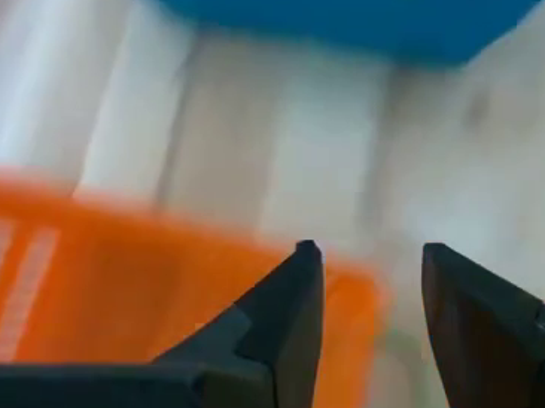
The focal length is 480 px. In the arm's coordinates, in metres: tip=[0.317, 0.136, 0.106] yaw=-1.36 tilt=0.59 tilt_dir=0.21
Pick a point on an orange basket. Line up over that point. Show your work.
Orange basket: pixel (69, 279)
Going straight down, the gripper lands at: (361, 274)
Offset right in the picture ≈ -0.127 m
Offset up in the picture ≈ 0.001 m
Picture right, in the arm's axes = (cos(yaw), sin(yaw)) = (cos(-1.36), sin(-1.36)) = (0.209, -0.978)
Picture up, in the arm's axes = (-sin(yaw), cos(yaw)) = (0.978, 0.209)
Move = offset right × picture right + offset up × picture up = -0.127 × (0.209, -0.978) + 0.001 × (0.978, 0.209) = (-0.026, 0.124) m
Target = tip + move = (0.317, 0.136) + (-0.026, 0.124) = (0.291, 0.260) m
Distance to move = √((-0.026)² + 0.124²) = 0.127 m
Lined up before moving (within 0.02 m)? 0.127 ≥ 0.02, so no
